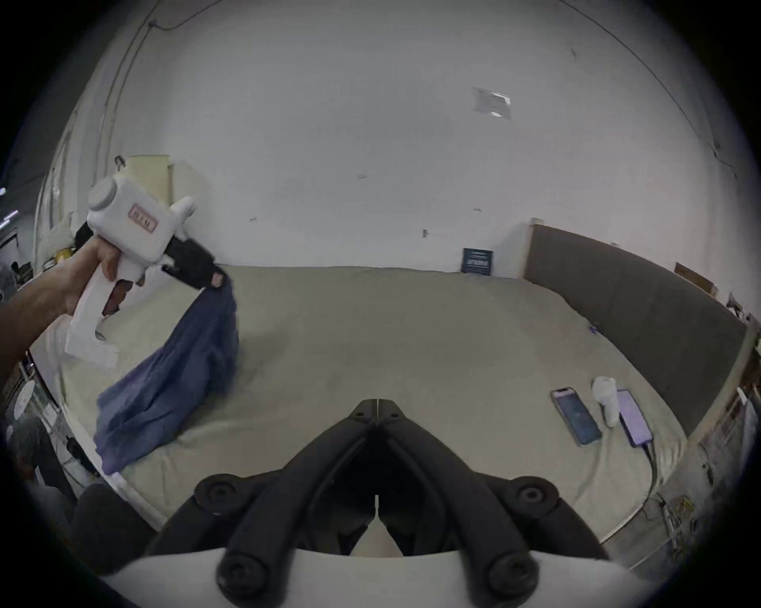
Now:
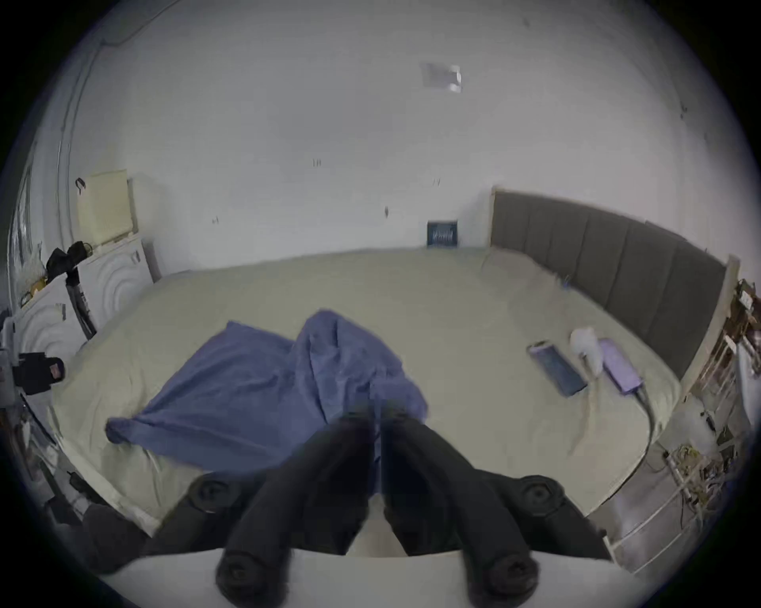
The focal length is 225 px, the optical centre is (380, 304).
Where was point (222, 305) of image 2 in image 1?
[252, 306]
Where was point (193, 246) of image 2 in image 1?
[228, 241]
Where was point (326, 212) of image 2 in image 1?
[365, 227]
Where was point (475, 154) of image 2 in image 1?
[517, 184]
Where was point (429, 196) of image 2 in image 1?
[468, 222]
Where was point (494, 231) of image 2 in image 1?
[528, 265]
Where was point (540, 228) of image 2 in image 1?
[574, 268]
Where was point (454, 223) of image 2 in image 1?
[490, 253]
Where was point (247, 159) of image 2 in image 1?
[292, 163]
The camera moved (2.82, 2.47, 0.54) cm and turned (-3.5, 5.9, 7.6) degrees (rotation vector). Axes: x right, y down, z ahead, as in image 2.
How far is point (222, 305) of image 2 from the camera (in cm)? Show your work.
In image 1: (252, 306)
Lens distortion: too large to triangulate
Estimated depth ≈ 61.7 cm
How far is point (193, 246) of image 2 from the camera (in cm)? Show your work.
In image 1: (228, 241)
Lens distortion: too large to triangulate
Estimated depth ≈ 104.6 cm
